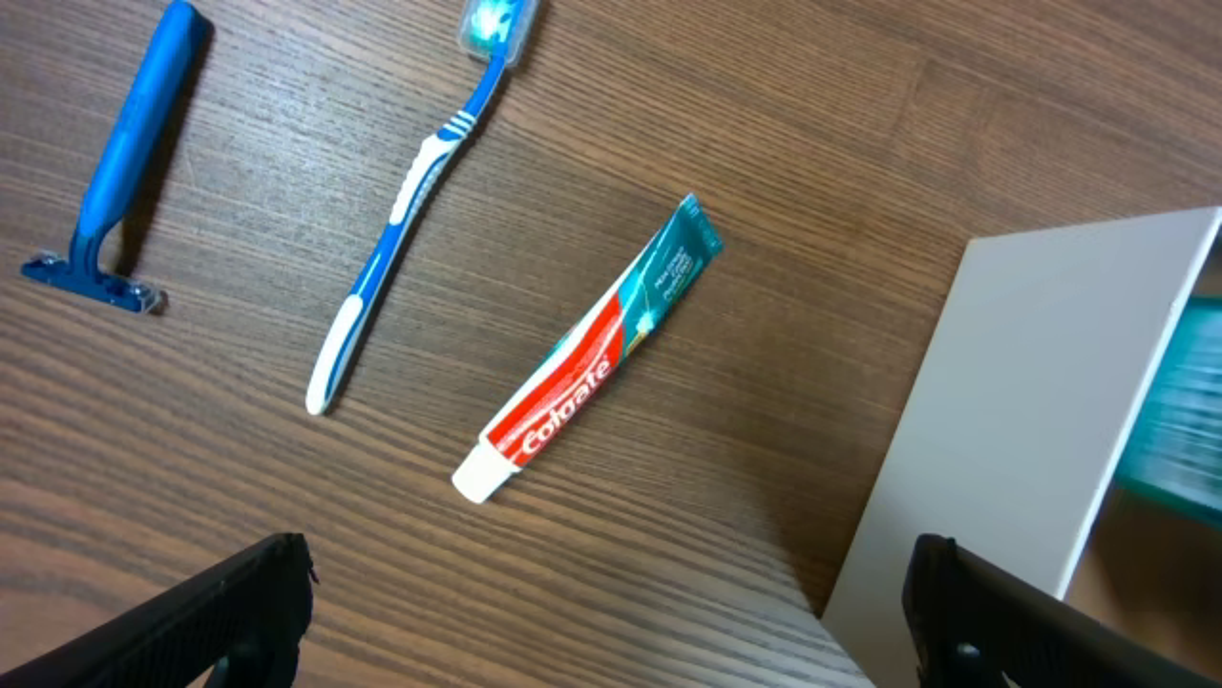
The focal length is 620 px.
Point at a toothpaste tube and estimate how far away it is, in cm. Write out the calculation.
Location: (592, 350)
Edges: (464, 495), (707, 220)
Apparent size = sqrt((707 - 464)^2 + (495 - 220)^2) = 367 px
True size: about 14.3 cm
Depth = focal length * true size / apparent size = 620 * 14.3 / 367 = 24.2 cm
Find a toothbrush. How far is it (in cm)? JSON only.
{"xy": [493, 27], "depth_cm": 23.0}
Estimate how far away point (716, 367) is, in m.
0.262
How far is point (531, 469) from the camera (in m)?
0.255
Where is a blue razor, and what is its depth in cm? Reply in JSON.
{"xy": [73, 274], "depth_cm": 21.6}
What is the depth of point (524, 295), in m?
0.249
